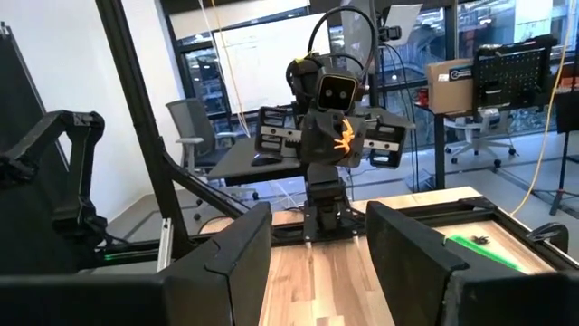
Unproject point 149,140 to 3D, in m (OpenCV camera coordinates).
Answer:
(-0.311, -0.047, 0.623)

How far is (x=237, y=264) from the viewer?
0.063 metres

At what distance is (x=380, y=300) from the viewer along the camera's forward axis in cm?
48.8

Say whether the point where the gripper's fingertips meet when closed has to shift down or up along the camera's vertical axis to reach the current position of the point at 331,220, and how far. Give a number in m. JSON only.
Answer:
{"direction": "down", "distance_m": 0.114}

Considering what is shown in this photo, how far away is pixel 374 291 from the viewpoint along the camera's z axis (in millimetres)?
509

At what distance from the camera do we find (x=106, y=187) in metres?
3.051

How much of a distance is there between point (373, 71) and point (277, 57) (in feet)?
7.480

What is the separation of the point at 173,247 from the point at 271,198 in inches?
91.57

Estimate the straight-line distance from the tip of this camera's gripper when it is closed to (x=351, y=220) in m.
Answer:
0.612

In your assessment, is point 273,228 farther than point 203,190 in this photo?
Yes

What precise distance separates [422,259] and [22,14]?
127.59 inches

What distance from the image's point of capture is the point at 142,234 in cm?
284.2

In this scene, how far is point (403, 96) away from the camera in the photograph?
3.407 metres

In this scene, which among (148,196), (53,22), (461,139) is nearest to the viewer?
(53,22)

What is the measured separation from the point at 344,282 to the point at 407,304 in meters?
0.505

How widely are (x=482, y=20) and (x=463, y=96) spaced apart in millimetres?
1834

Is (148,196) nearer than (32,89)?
No

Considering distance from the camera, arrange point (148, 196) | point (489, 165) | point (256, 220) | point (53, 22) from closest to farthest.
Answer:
1. point (256, 220)
2. point (53, 22)
3. point (489, 165)
4. point (148, 196)

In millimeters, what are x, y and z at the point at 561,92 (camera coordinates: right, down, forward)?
(1865, -489, 2030)

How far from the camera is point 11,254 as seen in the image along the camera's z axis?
1.719 meters

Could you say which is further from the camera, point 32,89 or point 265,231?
point 32,89

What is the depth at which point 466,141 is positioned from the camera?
3269mm

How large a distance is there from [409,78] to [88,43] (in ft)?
11.196

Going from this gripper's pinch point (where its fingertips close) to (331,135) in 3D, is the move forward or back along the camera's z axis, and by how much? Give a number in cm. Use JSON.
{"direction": "forward", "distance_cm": 20.2}

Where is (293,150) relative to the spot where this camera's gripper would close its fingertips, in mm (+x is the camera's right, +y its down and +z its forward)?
(-12, -34, 262)

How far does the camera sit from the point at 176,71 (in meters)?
3.470

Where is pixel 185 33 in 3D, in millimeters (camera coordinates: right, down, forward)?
(-1283, -1522, 3417)
